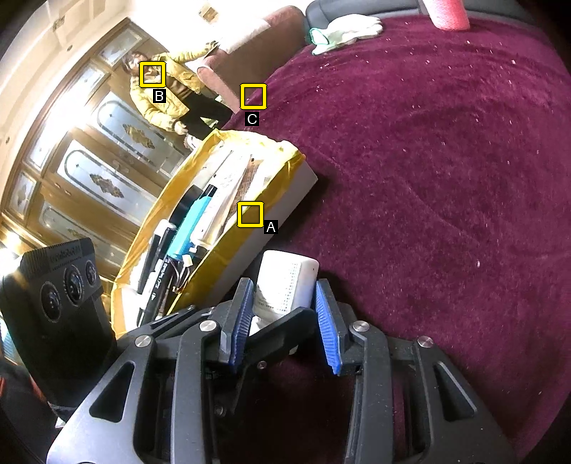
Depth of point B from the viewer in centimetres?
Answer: roughly 103.6 cm
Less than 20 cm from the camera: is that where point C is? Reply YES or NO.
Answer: NO
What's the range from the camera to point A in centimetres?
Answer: roughly 15.6 cm
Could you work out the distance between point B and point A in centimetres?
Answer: roughly 166.3 cm
